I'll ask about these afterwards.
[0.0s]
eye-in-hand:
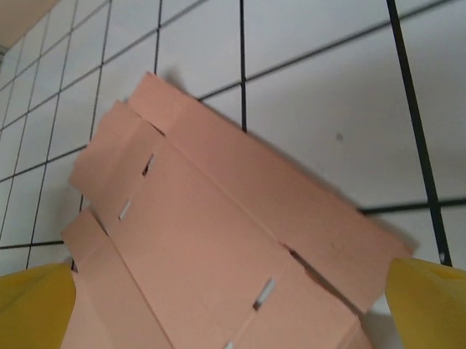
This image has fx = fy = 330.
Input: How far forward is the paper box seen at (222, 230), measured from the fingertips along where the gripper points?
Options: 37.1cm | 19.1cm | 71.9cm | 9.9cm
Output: 9.9cm
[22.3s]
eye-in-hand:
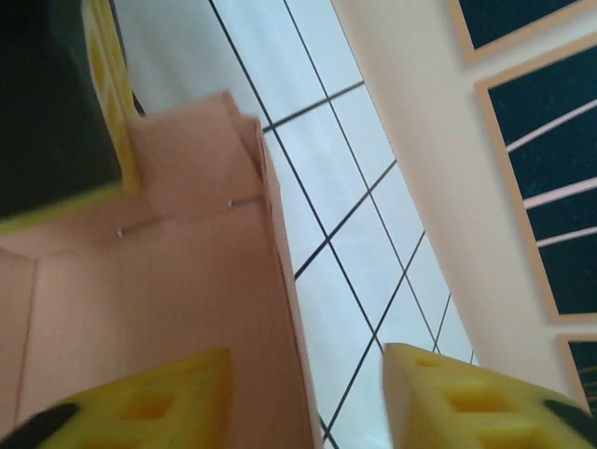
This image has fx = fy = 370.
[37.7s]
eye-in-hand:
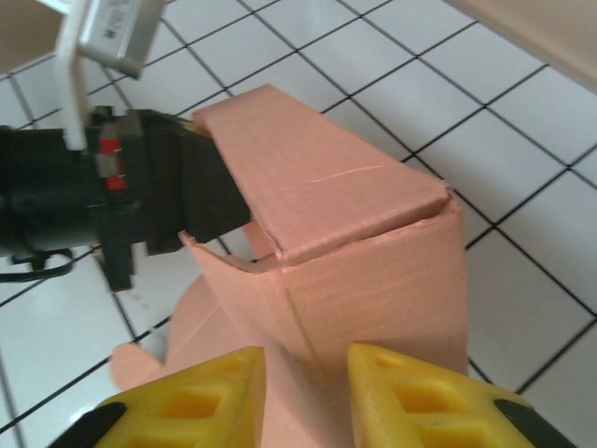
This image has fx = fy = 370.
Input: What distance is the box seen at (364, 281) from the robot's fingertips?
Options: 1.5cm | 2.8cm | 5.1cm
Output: 2.8cm
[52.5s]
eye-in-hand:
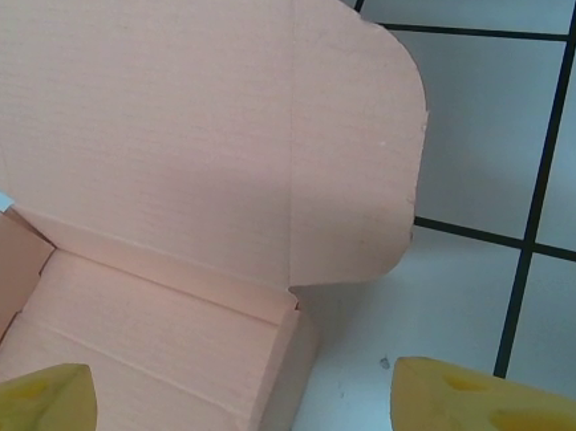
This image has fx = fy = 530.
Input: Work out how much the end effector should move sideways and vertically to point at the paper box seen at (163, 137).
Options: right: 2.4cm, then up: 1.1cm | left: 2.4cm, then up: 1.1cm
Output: left: 2.4cm, then up: 1.1cm
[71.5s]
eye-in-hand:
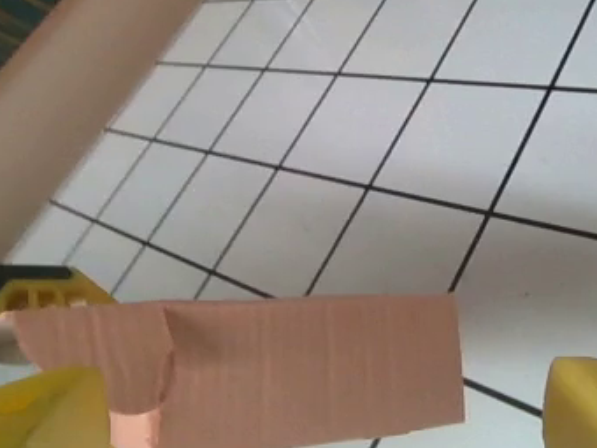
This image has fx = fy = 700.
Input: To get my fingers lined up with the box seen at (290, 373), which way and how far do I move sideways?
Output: Left: 0.7cm.
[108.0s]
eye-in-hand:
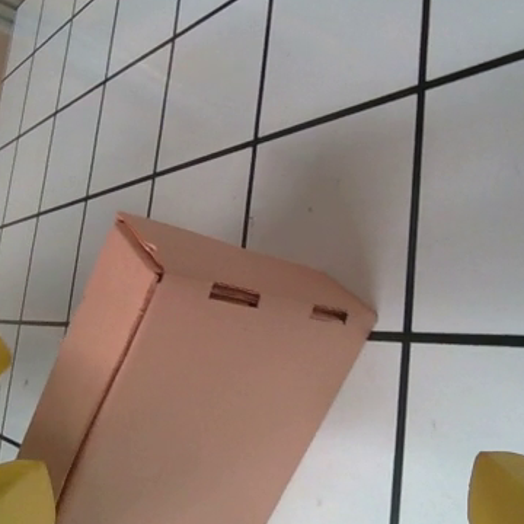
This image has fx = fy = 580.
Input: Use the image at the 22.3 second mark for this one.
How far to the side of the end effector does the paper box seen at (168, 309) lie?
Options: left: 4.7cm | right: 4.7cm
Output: left: 4.7cm
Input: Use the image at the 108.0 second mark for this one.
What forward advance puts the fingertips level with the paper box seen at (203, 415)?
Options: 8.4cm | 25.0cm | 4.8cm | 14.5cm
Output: 8.4cm
